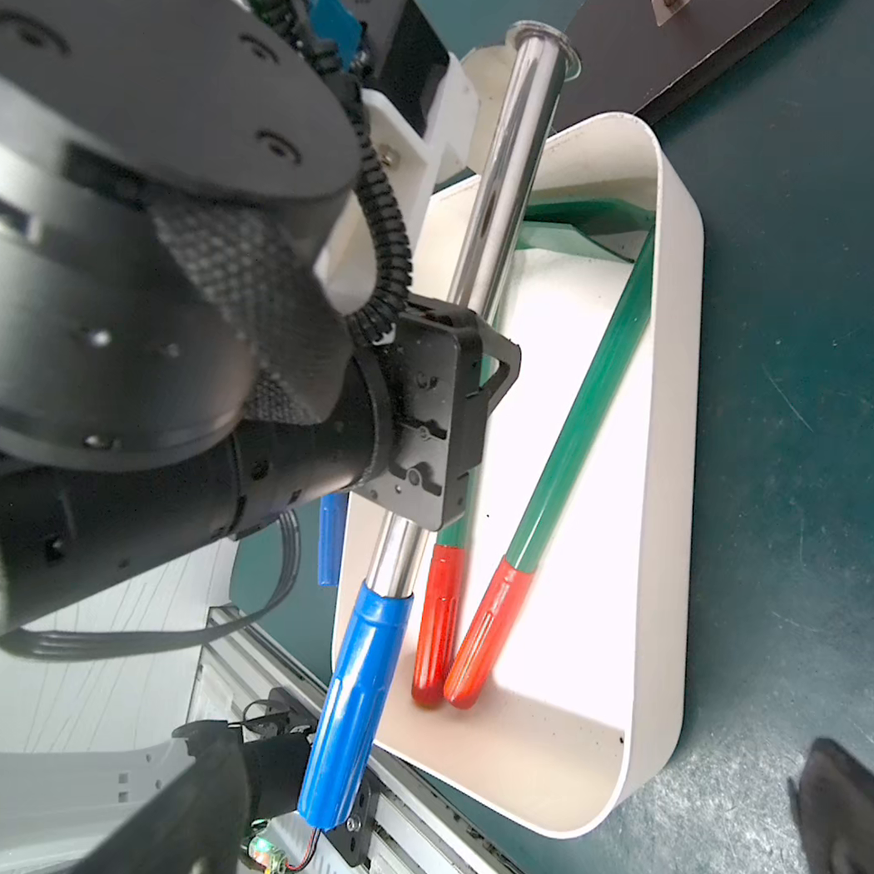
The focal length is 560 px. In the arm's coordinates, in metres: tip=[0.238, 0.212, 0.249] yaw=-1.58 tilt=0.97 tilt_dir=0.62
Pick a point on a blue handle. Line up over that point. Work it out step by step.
Blue handle: pixel (355, 700)
Where the gripper would land: (841, 680)
Offset right in the image ≈ -0.153 m
Offset up in the image ≈ -0.007 m
Image right, in the arm's axes = (cos(yaw), sin(yaw)) = (cos(-1.58), sin(-1.58)) = (-0.009, -1.000)
Image up, in the arm's axes = (-sin(yaw), cos(yaw)) = (1.000, -0.009)
Move = offset right × image right + offset up × image up = -0.153 × (-0.009, -1.000) + (-0.007) × (1.000, -0.009) = (-0.006, 0.153) m
Goal = tip + move = (0.238, 0.212) + (-0.006, 0.153) = (0.232, 0.365) m
Distance to move = √((-0.006)² + 0.153²) = 0.153 m
Lined up before the move (within 0.02 m)? 0.153 ≥ 0.02, so no
